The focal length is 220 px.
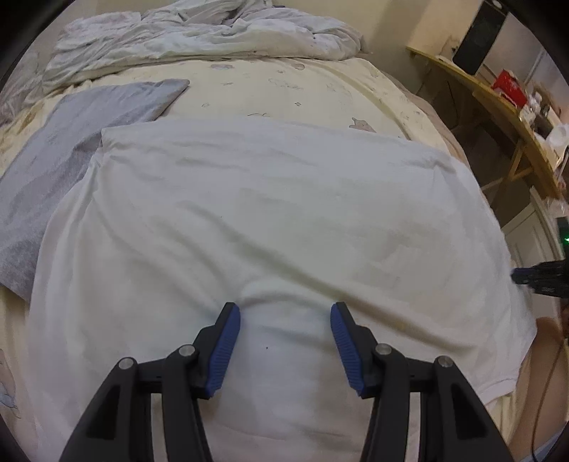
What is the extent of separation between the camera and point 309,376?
11.7 cm

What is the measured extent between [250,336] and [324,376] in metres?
0.053

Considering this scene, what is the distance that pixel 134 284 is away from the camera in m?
0.124

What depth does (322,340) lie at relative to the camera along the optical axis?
125mm

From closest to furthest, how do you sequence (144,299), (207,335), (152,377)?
1. (152,377)
2. (207,335)
3. (144,299)

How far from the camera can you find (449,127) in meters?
0.903

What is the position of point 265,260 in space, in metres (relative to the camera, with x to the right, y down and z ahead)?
(-0.013, 0.009, 0.143)

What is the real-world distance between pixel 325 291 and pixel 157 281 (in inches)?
4.37

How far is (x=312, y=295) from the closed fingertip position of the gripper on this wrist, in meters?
0.018

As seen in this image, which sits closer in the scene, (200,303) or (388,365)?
(388,365)

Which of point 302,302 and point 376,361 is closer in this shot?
point 376,361

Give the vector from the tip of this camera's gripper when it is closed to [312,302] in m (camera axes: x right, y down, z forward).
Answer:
(0.017, 0.001, 0.004)

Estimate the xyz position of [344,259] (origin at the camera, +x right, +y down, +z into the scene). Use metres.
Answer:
(0.042, 0.009, 0.152)

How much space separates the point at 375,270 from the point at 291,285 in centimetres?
6.3

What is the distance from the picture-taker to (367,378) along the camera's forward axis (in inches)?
2.58

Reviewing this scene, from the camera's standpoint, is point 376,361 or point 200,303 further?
point 200,303

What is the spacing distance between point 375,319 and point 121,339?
175 mm

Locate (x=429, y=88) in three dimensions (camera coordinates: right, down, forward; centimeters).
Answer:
(80.1, -87.8, 77.7)

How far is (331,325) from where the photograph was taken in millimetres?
127

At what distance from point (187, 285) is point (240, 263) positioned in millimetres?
38

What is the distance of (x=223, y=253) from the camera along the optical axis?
14.2 cm

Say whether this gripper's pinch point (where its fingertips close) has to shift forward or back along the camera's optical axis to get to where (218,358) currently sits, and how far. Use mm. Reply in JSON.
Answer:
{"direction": "back", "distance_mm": 50}

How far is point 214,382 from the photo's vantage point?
2.73 inches

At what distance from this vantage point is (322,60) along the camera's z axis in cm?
47.6

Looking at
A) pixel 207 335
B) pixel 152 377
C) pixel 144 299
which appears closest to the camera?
pixel 152 377

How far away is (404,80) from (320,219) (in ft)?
4.113

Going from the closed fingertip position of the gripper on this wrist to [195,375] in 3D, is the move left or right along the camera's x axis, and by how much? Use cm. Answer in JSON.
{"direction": "left", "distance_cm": 3.3}
